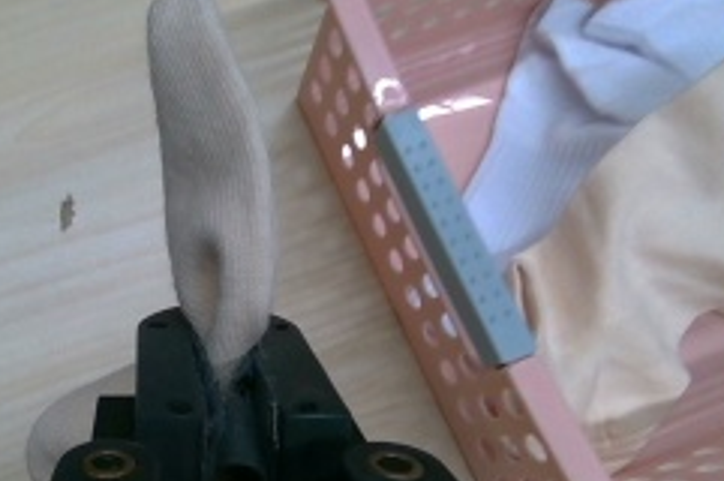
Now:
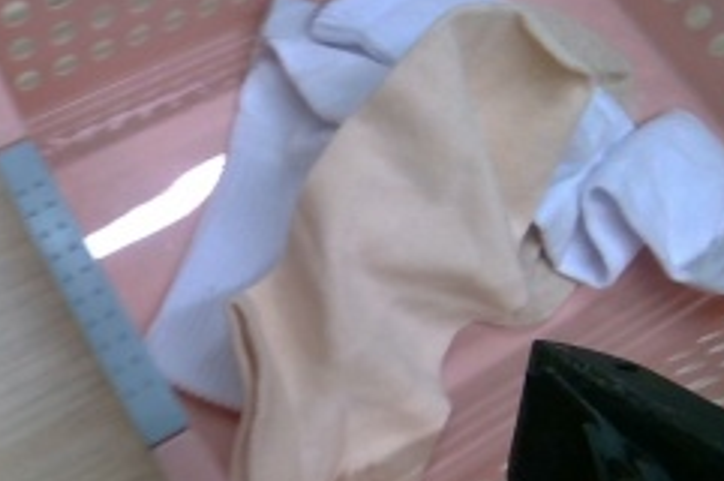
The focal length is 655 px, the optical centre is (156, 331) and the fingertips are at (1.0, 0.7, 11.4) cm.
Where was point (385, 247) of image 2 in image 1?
[659, 232]
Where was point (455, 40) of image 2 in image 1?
out of view
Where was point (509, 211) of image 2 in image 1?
out of view
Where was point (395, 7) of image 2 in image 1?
[673, 12]
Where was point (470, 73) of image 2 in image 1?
out of view
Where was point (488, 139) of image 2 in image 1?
out of view
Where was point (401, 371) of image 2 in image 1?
[652, 342]
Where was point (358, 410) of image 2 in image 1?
[610, 370]
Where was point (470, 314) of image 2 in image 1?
[716, 301]
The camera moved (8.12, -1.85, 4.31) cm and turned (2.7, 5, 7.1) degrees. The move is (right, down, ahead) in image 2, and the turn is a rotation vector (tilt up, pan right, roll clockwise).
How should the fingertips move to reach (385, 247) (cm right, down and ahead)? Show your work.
Same point in image 1: (659, 232)
Lens distortion: small
Corrected for the turn = (659, 232) rotated by (-2.7, -5, -7.1) degrees = (558, 214)
Shift in x = 558 - 385 = 173 px
Pixels from centre = 558 - 156 = 402 px
Depth = (focal length * move right - pixels from centre * move ahead) / shift = (655 * 8.12 - 402 * 4.31) / 173 = (5318.6 - 1732.62) / 173 = 3585.98 / 173 = 20.7 cm
Right of the camera = (x - centre x) * depth / focal length = (385 - 156) * 20.7 / 655 = 7.2 cm
Down from the camera = (y - centre y) * depth / focal length = (247 - 331) * 20.7 / 655 = -2.7 cm
From the fingertips = (right, down, depth) - fingertips = (7.2, -2.7, 20.7) - (1.0, 0.7, 11.4) = (6.2, -3.4, 9.3) cm
Between the fingers? no
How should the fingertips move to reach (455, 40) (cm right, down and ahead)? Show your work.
Same point in image 1: out of view, so can't triangulate
Estimated depth ~ 18.9 cm
Right of the camera = (x - centre x) * depth / focal length = (455 - 156) * 18.9 / 655 = 8.6 cm
Down from the camera = (y - centre y) * depth / focal length = (40 - 331) * 18.9 / 655 = -8.4 cm
From the fingertips = (right, down, depth) - fingertips = (8.6, -8.4, 18.9) - (1.0, 0.7, 11.4) = (7.6, -9.1, 7.5) cm
Between the fingers? no
